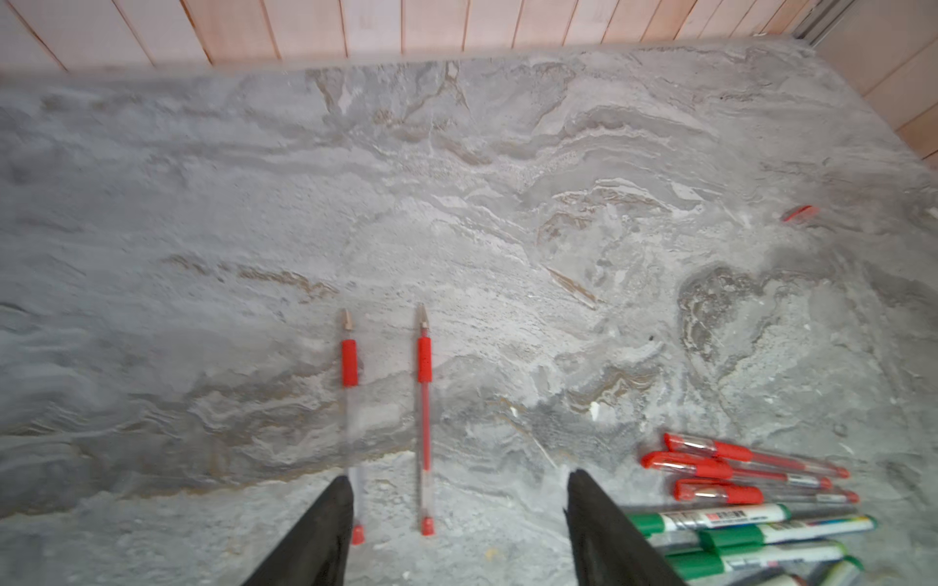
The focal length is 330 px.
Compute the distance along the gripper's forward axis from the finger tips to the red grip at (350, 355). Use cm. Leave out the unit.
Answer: 11.8
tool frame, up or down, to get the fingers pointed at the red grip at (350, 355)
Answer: down
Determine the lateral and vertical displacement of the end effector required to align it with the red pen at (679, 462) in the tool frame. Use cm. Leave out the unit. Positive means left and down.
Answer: (-15.1, 10.9)
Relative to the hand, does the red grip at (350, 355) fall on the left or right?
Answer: left
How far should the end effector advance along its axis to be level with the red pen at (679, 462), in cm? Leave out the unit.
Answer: 9.3
